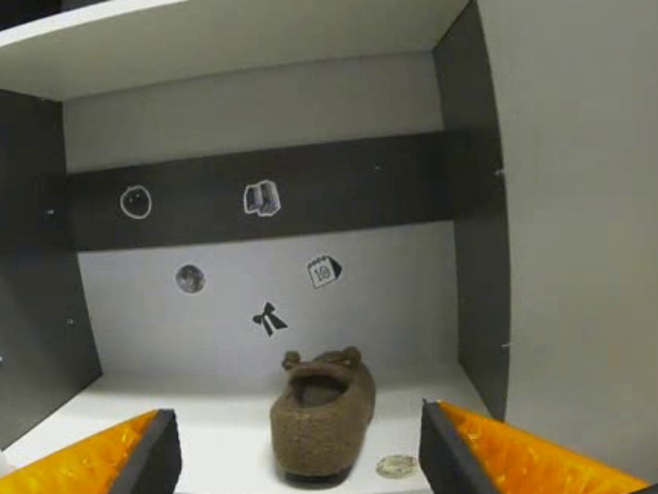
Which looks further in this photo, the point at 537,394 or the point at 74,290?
the point at 74,290

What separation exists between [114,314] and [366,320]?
341 millimetres

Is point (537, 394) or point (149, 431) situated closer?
point (149, 431)

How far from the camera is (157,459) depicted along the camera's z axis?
12.5 cm

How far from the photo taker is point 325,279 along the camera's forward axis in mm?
615

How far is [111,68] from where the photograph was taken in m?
0.452

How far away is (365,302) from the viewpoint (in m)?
0.618

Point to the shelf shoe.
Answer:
(320,416)

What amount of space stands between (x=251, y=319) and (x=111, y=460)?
1.698 ft

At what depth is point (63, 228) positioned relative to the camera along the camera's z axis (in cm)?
58.1

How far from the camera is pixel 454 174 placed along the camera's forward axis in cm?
54.8

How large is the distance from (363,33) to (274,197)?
253 millimetres

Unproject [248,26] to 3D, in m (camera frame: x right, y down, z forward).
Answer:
(-0.069, -0.217, 0.388)

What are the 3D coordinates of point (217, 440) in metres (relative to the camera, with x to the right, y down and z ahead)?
(-0.108, 0.225, 0.458)

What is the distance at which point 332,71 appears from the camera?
579 mm

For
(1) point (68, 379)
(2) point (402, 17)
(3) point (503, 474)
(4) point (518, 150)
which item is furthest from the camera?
(1) point (68, 379)

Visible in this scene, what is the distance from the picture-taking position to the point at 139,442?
0.124 m

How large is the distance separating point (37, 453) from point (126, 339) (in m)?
0.255
